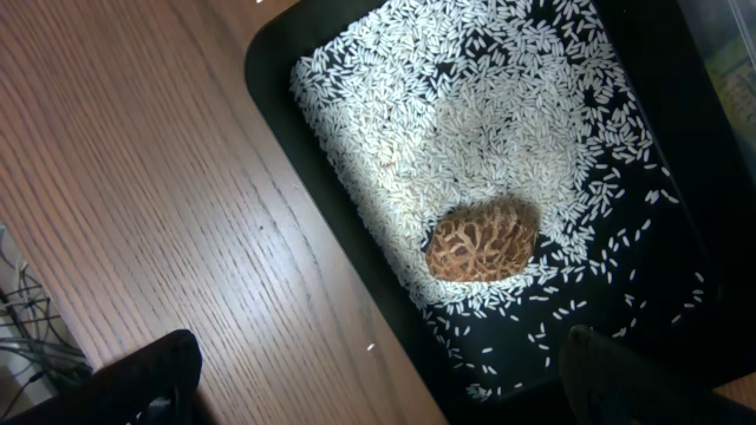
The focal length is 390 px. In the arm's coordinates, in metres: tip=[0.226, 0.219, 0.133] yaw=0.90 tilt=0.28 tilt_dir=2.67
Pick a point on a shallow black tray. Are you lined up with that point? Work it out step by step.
Shallow black tray: pixel (704, 348)
Going straight down, the gripper lands at: (392, 228)
Error right in the picture ≈ 0.186 m
Error up in the picture ≈ -0.066 m
Picture right, in the arm's axes = (cos(yaw), sin(yaw)) = (cos(0.90), sin(0.90)) = (0.622, 0.783)
Picture up, in the arm's axes = (-sin(yaw), cos(yaw)) = (-0.783, 0.622)
Move = error right × picture right + error up × picture up = 0.186 × (0.622, 0.783) + (-0.066) × (-0.783, 0.622) = (0.167, 0.105) m
Target = tip + move = (0.226, 0.219) + (0.167, 0.105) = (0.393, 0.324) m
Length of the move = √(0.167² + 0.105²) = 0.197 m
Lined up (within 0.02 m)? 0.197 ≥ 0.02, so no
